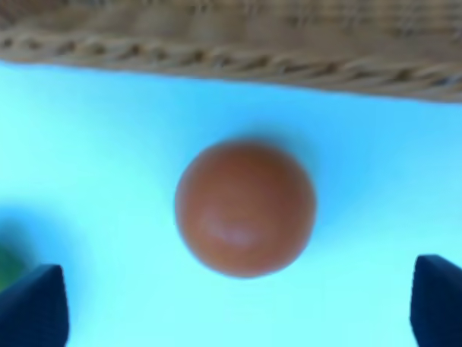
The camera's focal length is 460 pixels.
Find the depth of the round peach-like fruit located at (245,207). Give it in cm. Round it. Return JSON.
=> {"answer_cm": 19}
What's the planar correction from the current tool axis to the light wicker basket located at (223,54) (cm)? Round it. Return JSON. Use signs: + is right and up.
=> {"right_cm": 0, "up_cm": 5}
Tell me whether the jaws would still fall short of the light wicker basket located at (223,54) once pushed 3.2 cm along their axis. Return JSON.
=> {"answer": true}
